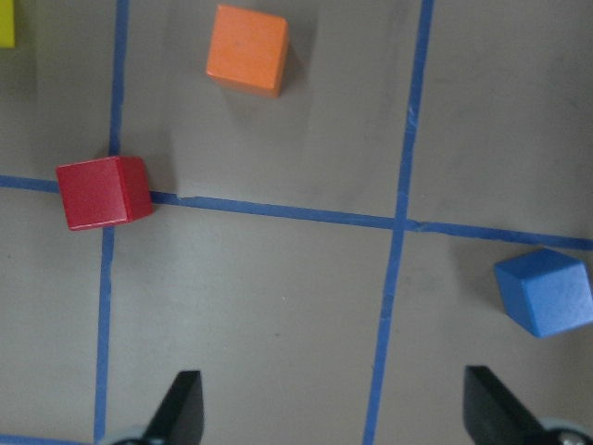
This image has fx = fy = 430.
**Question:** What's the forward offset of the yellow cube from the fingertips along the tool axis, in cm? Digits only.
**Answer:** 19.6

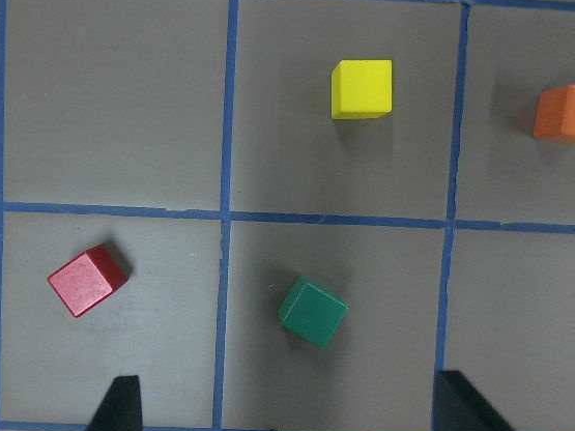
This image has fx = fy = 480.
**Question:** What's the forward offset of the red block located at column 90, row 277 from the fingertips along the tool axis, in cm? Digits only.
**Answer:** 29.8

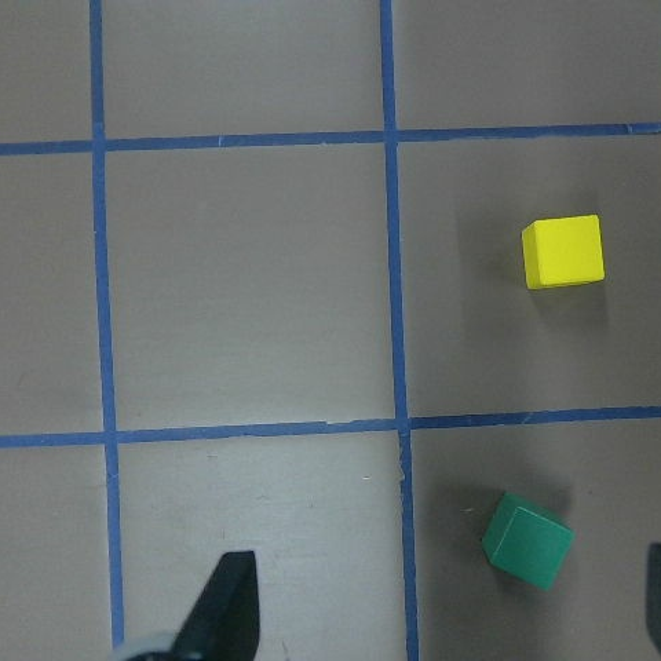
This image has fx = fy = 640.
**Question:** What's the forward offset of the green cube located at column 526, row 540 from the fingertips along the tool axis, in cm? Digits only.
**Answer:** 30.8

